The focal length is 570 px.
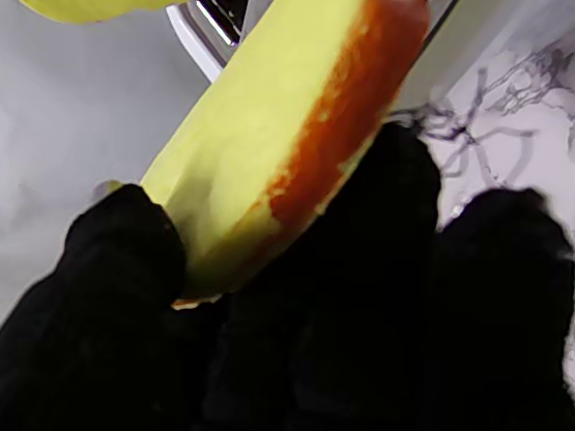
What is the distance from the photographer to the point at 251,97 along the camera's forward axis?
127 mm

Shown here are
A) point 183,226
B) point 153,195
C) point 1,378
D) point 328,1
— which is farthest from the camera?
point 153,195

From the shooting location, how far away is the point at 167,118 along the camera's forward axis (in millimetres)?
790

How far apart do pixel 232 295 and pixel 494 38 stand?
3.49 inches

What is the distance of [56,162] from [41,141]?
0.107ft

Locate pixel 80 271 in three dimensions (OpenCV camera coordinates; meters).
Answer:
(-0.039, 0.011, 0.103)

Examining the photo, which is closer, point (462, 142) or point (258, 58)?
point (258, 58)

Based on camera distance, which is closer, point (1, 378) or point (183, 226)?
point (1, 378)

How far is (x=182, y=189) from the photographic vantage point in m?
0.144

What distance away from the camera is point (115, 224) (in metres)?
0.113

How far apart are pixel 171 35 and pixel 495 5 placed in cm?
69.9

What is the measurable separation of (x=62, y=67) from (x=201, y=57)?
1.722ft

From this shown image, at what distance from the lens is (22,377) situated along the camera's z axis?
0.280ft

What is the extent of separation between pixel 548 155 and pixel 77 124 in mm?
575

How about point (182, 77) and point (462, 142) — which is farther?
point (182, 77)

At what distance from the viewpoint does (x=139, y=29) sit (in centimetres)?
75.7

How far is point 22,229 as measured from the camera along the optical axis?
72.7cm

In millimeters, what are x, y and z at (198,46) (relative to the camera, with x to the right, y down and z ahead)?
(-43, -79, 269)

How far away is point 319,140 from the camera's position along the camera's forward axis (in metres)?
0.092

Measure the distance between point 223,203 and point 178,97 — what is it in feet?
2.339

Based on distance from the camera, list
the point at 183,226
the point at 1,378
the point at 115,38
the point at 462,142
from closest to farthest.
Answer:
the point at 1,378, the point at 183,226, the point at 462,142, the point at 115,38

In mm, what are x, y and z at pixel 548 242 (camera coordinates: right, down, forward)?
(39, 5, 93)

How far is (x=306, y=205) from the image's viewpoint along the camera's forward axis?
0.313 feet
